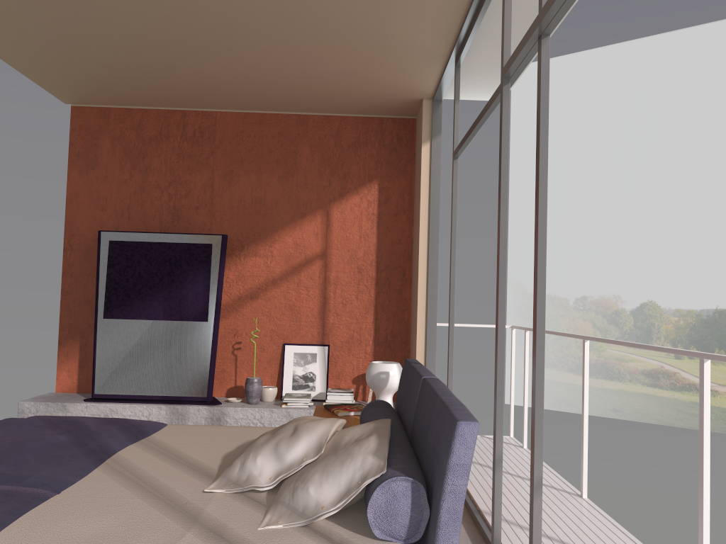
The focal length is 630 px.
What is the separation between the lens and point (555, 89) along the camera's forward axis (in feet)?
74.7

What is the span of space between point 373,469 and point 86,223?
5.29 metres

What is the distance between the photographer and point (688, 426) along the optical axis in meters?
19.4

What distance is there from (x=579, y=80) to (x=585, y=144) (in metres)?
2.32

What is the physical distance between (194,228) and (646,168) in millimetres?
18339

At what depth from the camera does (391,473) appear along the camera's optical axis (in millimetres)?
1867

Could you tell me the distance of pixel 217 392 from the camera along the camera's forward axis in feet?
20.4

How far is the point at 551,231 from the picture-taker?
74.0ft

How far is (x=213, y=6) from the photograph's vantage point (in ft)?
13.5

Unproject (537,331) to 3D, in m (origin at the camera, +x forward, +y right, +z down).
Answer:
(2.53, 0.70, 0.24)

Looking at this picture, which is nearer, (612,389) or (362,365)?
(362,365)

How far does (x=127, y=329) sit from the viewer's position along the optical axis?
5796 millimetres

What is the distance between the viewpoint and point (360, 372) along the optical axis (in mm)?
6269

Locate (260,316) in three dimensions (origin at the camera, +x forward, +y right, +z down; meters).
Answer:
(6.27, -1.02, 0.44)

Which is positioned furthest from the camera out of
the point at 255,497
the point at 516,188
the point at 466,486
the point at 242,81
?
the point at 516,188

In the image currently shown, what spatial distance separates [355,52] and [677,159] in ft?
60.4

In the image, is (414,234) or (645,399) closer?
(414,234)

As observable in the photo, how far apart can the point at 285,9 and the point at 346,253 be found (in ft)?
8.86

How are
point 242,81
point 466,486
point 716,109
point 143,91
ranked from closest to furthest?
point 466,486
point 242,81
point 143,91
point 716,109

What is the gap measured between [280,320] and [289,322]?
94 mm

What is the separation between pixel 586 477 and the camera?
3922 millimetres

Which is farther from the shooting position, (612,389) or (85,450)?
(612,389)

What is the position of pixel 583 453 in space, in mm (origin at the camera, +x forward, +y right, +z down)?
(3928, 1380, 1136)
